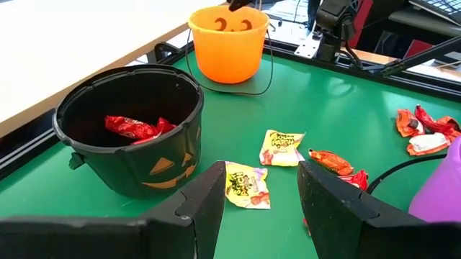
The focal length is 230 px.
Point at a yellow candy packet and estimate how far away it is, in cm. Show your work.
Location: (247, 191)
Edges: (247, 166), (247, 208)
Span in pixels = 208 - 166 = 42 px
Real span ≈ 6.1 cm
Depth = focal length × real span / span in pixels = 230 × 6.1 / 42 = 33.4 cm
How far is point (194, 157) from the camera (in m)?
0.325
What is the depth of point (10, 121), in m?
0.423
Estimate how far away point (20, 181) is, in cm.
35.4
